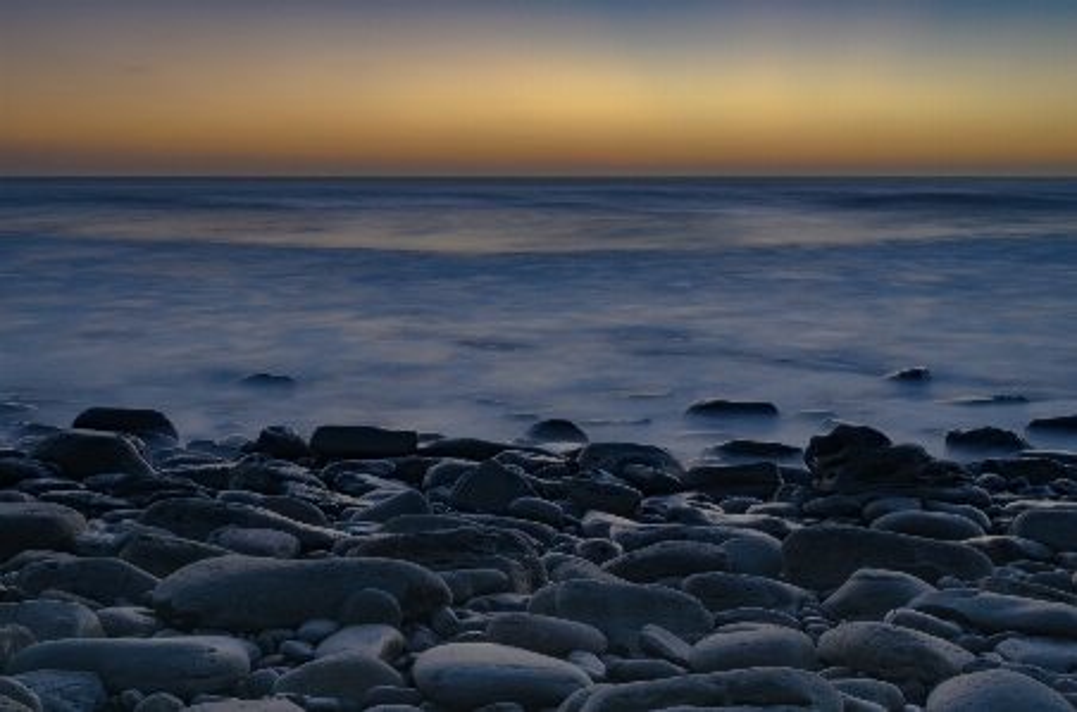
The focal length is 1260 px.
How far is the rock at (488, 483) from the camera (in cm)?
424.6
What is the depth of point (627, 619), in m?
2.74
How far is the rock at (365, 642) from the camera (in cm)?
250.2
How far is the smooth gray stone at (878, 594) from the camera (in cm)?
298.8
